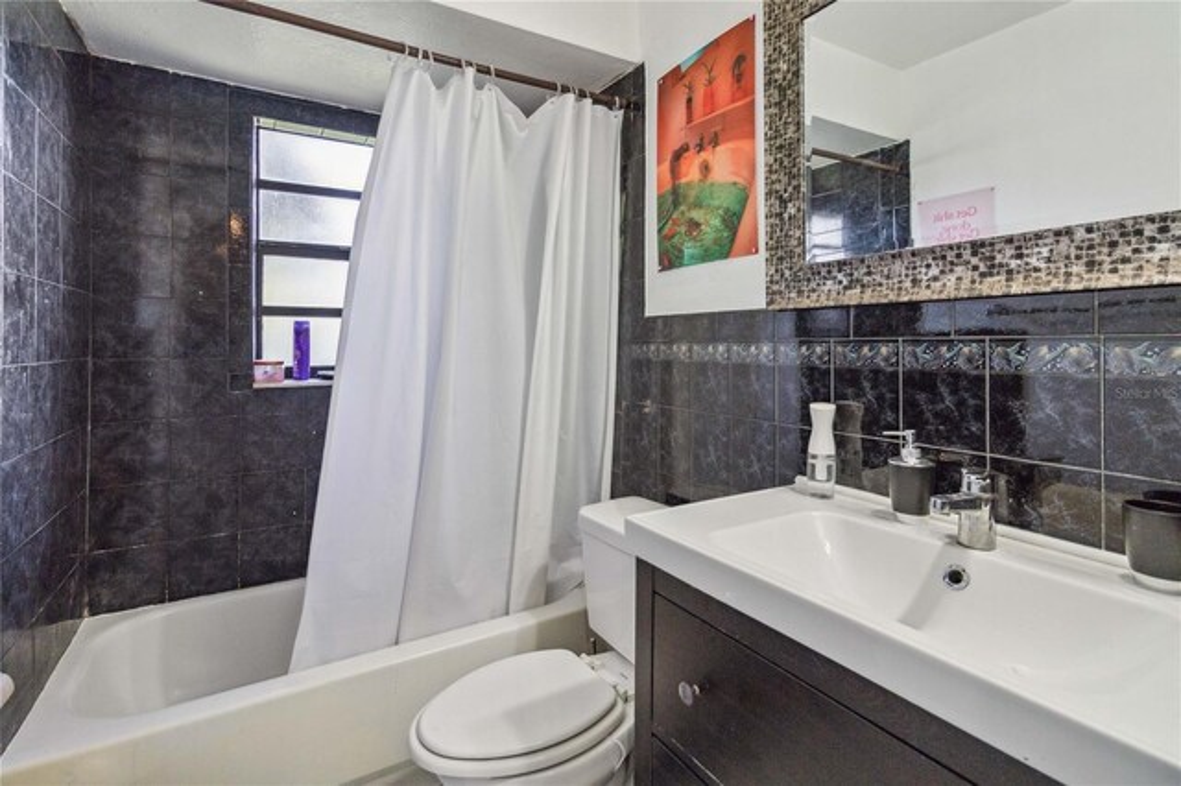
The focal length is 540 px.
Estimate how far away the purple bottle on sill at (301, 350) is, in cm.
207.6
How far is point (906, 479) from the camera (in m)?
0.981
